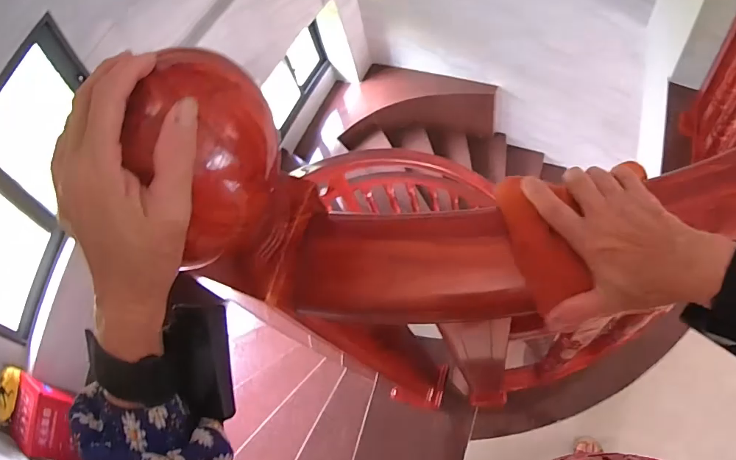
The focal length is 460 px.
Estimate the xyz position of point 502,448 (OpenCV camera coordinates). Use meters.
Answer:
(0.328, 0.608, 1.112)

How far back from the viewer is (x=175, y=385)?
0.250m

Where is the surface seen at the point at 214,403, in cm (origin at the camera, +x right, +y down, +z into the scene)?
(-10.1, 10.3, 25.5)

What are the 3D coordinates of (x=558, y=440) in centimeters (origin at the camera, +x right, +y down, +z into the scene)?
(47.6, 58.5, 106.4)

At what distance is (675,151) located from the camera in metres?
1.289

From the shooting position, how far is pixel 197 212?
252 mm

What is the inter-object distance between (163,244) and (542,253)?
0.264 m

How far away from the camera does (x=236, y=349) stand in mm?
2136

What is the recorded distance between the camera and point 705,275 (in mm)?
234

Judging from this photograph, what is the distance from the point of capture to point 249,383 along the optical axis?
6.175 ft

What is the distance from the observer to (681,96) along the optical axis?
4.558 feet

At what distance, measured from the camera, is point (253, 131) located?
0.260 meters

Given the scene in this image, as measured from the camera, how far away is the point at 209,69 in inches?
9.53
